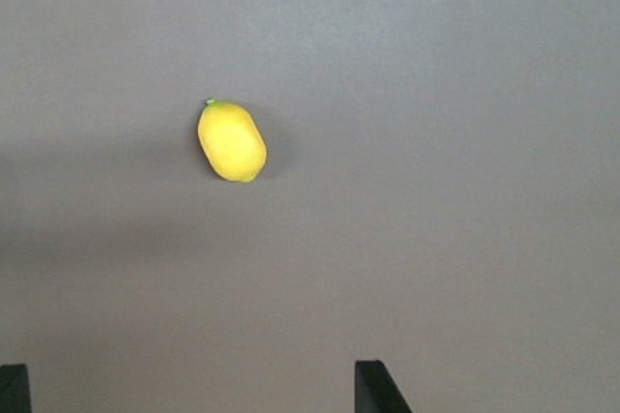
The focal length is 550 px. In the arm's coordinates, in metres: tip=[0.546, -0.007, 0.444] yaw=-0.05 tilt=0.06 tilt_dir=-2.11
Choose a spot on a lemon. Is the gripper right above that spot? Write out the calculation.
Lemon: pixel (231, 143)
Where the gripper would land: (225, 164)
Gap right in the picture ≈ 0.006 m
Gap up in the picture ≈ 0.021 m
Picture right, in the arm's axes = (cos(yaw), sin(yaw)) = (cos(-0.05), sin(-0.05)) = (0.999, -0.050)
Picture up, in the arm's axes = (-sin(yaw), cos(yaw)) = (0.050, 0.999)
Move = gap right * picture right + gap up * picture up = 0.006 * (0.999, -0.050) + 0.021 * (0.050, 0.999) = (0.007, 0.021) m
New position = tip + move = (0.546, -0.007) + (0.007, 0.021) = (0.553, 0.014) m
Distance to move = sqrt(0.007^2 + 0.021^2) = 0.022 m
Lined up (within 0.02 m)? 0.022 >= 0.02, so no
